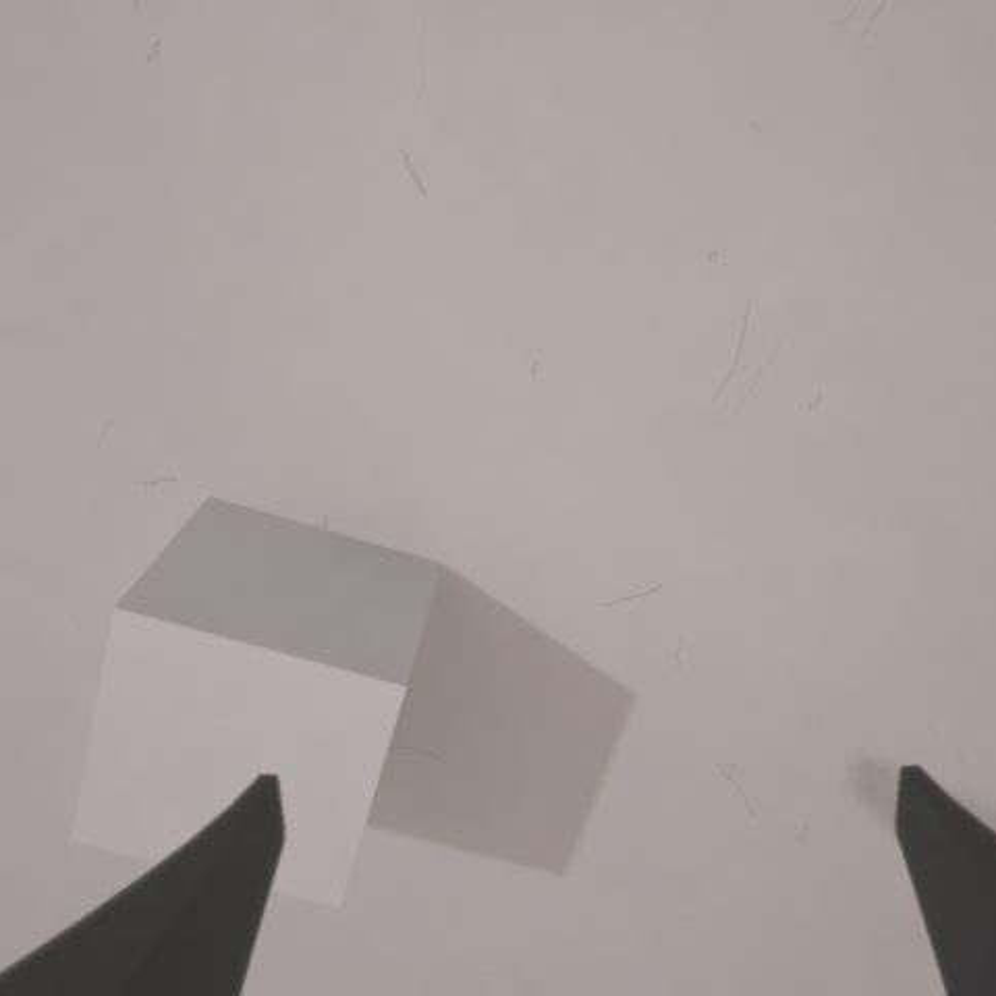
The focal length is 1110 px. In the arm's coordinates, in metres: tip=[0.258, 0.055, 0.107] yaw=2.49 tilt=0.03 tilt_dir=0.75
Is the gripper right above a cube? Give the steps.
Cube: at (254, 689)
Where the gripper would land: (589, 473)
Gap right in the picture ≈ -0.070 m
Gap up in the picture ≈ -0.024 m
Picture right, in the arm's axes = (cos(yaw), sin(yaw)) = (cos(2.49), sin(2.49)) = (-0.795, 0.606)
Picture up, in the arm's axes = (-sin(yaw), cos(yaw)) = (-0.606, -0.795)
Move = gap right × picture right + gap up × picture up = -0.070 × (-0.795, 0.606) + (-0.024) × (-0.606, -0.795) = (0.070, -0.023) m
Goal = tip + move = (0.258, 0.055) + (0.070, -0.023) = (0.328, 0.032) m
Length of the move = √(0.070² + (-0.023)²) = 0.074 m
Lined up (within 0.02 m)? 0.074 ≥ 0.02, so no
